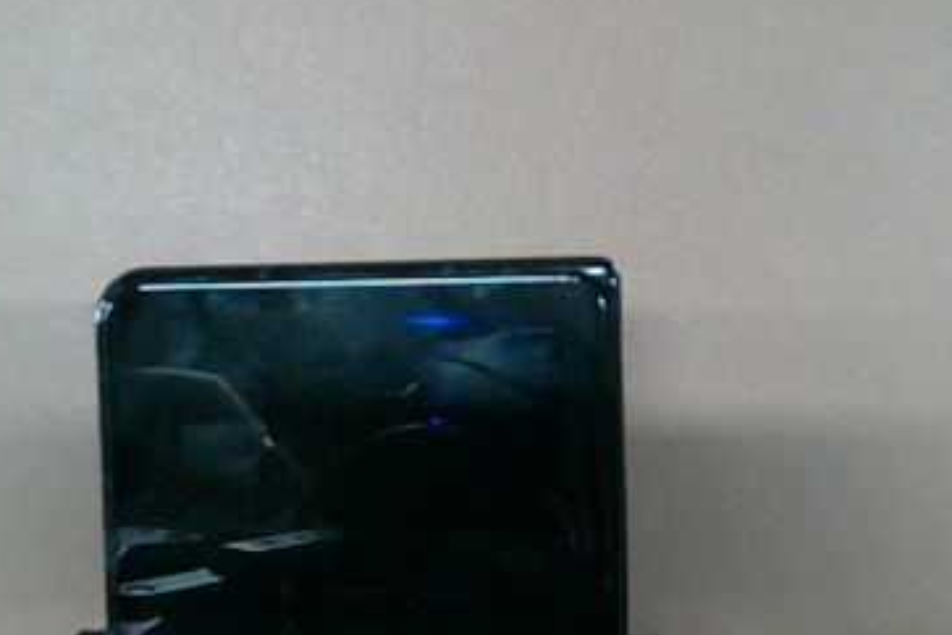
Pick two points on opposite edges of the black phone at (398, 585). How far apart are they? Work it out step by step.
Real size ≈ 6.8 cm
Opposite edges: (107, 593), (621, 579)
Size in the image = √((621 - 107)² + (593 - 579)²) = 514 px
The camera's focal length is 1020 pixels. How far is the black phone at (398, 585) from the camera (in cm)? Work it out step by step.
Distance = focal length · real size / size in the image = 1020 · 6.8 / 514 = 13.5 cm
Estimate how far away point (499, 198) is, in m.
0.180
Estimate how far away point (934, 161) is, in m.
0.185
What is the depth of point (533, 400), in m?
0.132
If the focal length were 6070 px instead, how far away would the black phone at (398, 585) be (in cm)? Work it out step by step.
Distance = focal length · real size / size in the image = 6070 · 6.8 / 514 = 80.3 cm
